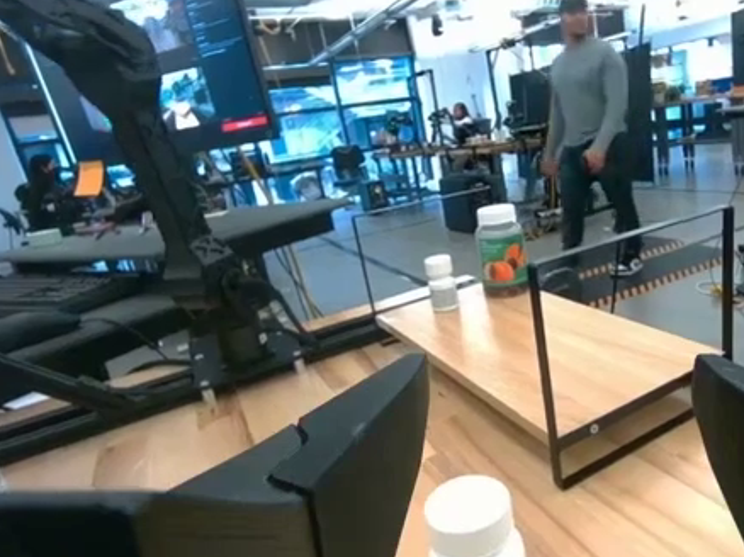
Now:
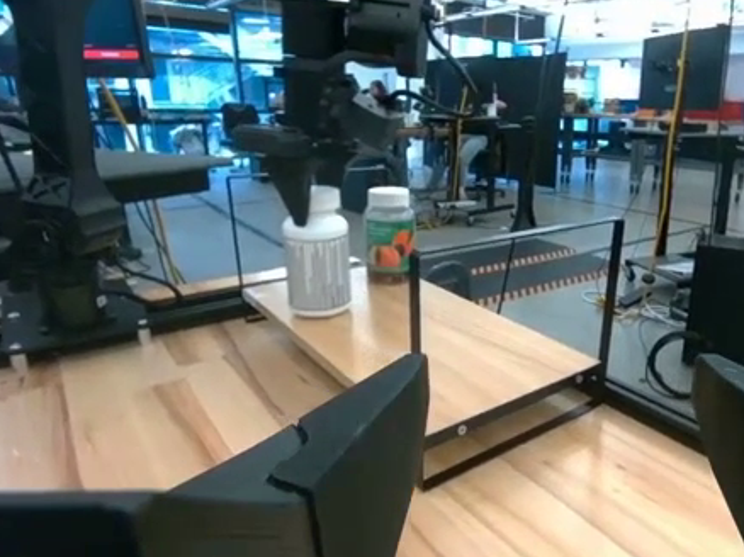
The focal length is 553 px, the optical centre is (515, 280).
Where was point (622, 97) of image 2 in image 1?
[714, 77]
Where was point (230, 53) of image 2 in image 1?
[333, 102]
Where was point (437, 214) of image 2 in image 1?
[539, 224]
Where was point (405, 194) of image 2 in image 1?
[510, 210]
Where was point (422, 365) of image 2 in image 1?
on the gripper
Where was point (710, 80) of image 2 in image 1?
out of view
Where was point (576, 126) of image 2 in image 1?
[669, 115]
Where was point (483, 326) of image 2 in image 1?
[599, 328]
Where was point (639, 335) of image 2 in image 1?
out of view
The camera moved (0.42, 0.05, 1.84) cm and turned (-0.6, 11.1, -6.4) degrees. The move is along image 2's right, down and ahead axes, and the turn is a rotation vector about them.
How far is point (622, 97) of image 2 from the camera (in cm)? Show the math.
Same point in image 1: (714, 77)
Lens distortion: small
Without the rotation = (714, 77) rotated by (0.6, -11.1, 6.4) degrees = (620, 98)
Parallax in x = 620 - 622 = -2 px, too small to triangulate
Estimated depth ≈ 454.6 cm
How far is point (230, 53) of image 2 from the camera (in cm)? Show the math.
Same point in image 1: (333, 102)
Lens distortion: small
Without the rotation = (333, 102) rotated by (0.6, -11.1, 6.4) degrees = (228, 53)
Parallax in x = 228 - 230 = -2 px, too small to triangulate
Estimated depth ≈ 423.2 cm
